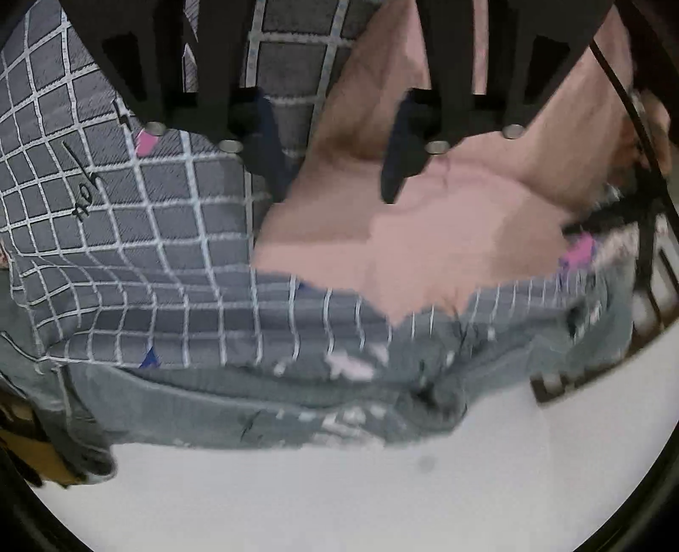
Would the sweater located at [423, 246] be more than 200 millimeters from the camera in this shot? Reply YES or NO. YES
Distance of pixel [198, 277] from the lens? 236 millimeters
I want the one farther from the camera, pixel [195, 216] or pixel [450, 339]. Pixel [450, 339]
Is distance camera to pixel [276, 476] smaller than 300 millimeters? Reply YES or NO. NO
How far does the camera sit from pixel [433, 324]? 375 millimeters
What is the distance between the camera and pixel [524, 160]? 173 millimeters
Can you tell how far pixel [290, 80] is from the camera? 117 millimeters
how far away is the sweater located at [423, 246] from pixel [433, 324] 184 millimeters
